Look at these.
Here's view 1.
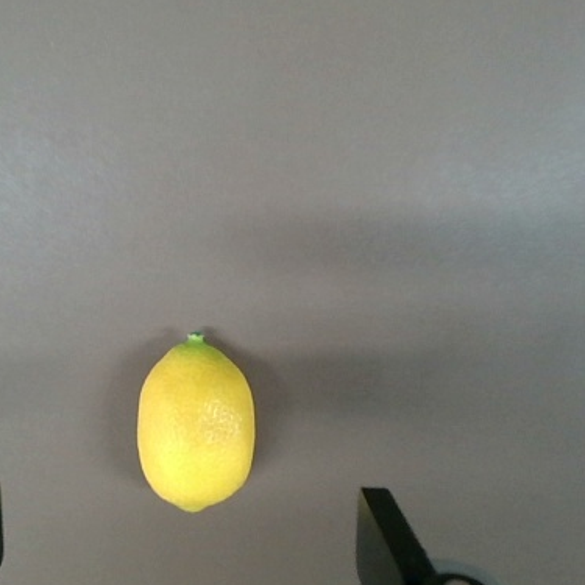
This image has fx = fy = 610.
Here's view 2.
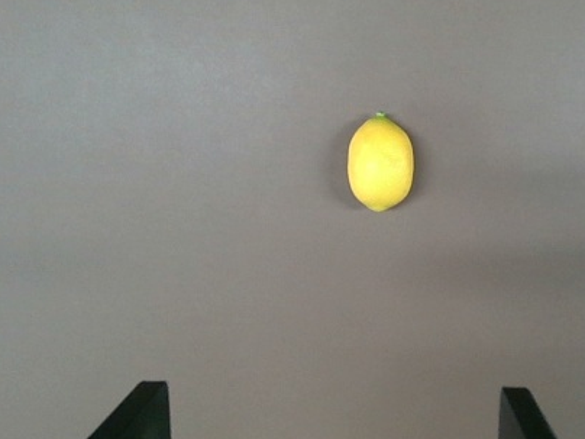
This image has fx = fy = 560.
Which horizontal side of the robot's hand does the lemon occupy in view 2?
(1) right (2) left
1
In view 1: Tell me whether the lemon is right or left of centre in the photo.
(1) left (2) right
1
